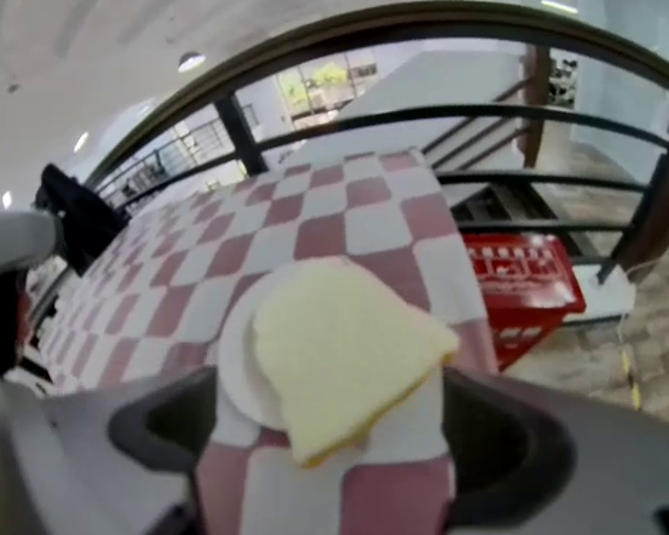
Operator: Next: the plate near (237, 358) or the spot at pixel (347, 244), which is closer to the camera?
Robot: the plate near (237, 358)
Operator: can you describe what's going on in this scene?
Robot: a slice of bread sits partly on a small white plate, on a table with a red and white checkered cover. the gripper's dark fingers are on either side of it. behind the table there's a dark metal railing, a red box and a bright interior with windows.
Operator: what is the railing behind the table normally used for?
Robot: keeping people from falling
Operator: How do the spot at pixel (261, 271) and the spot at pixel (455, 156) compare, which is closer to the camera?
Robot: the spot at pixel (261, 271)
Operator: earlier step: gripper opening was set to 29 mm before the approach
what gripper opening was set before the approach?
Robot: 29 mm
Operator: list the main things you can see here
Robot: there's a slice of bread, a white plate, a checkered tablecloth, a metal railing, a red box and parts of a gripper.
